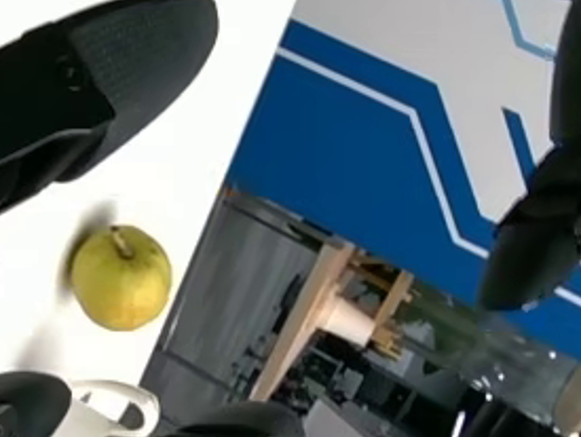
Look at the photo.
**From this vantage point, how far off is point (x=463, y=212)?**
Approximately 1.073 metres.

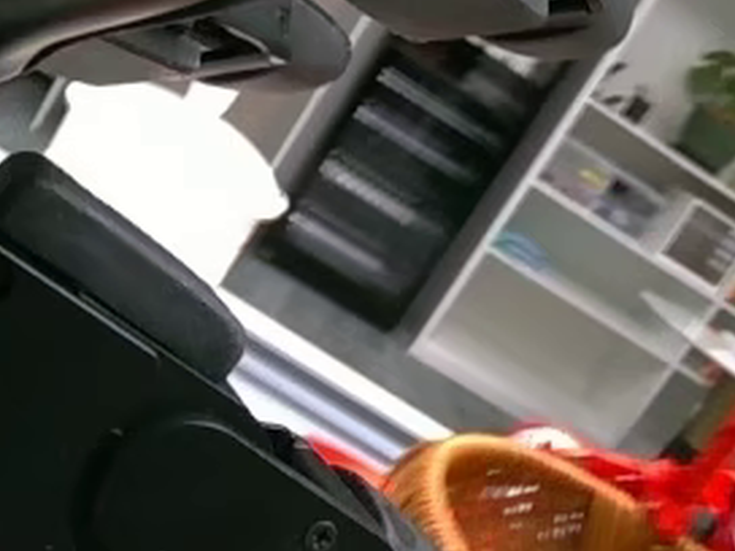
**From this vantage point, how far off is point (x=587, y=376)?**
Approximately 3.553 metres.

